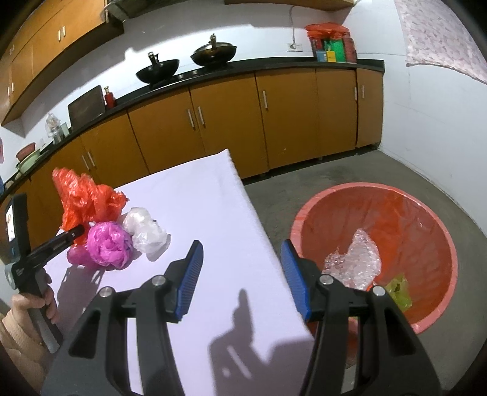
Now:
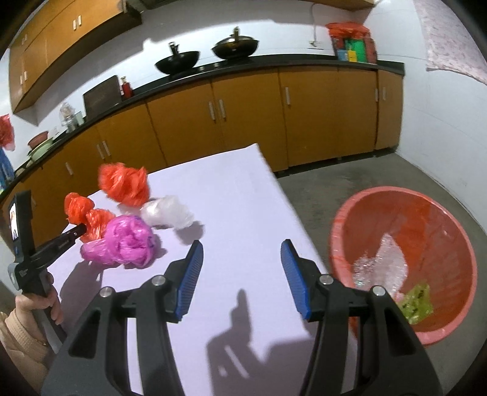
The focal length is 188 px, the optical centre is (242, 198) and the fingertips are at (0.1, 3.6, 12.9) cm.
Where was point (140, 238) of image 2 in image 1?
[117, 242]
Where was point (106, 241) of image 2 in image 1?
[88, 245]
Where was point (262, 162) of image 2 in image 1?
[231, 167]
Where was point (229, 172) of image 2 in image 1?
[200, 178]
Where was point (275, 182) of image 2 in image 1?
[241, 186]
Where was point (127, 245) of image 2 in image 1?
[106, 249]
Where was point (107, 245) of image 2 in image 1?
[89, 249]
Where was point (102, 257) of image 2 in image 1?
[86, 260]
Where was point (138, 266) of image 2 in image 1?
[117, 267]
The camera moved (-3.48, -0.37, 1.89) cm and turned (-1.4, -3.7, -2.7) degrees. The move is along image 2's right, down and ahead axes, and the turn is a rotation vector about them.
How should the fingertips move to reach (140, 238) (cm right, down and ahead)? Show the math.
Same point in image 1: (117, 242)
Lens distortion: too large to triangulate
Depth ≈ 21.0 cm
Right of the camera ≈ -13.0 cm
Down from the camera ≈ 5.1 cm
Offset = (right, down, depth) - fingertips = (-13.0, 5.1, 21.0) - (0.1, 3.6, 12.9) = (-13.1, 1.5, 8.1) cm
Between the fingers? no
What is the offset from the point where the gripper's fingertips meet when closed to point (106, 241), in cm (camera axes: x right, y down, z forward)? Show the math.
Same point in image 1: (88, 245)
Lens distortion: too large to triangulate
Depth ≈ 20.5 cm
Right of the camera ≈ -18.9 cm
Down from the camera ≈ 5.9 cm
Offset = (right, down, depth) - fingertips = (-18.9, 5.9, 20.5) - (0.1, 3.6, 12.9) = (-19.0, 2.3, 7.6) cm
Between the fingers? no
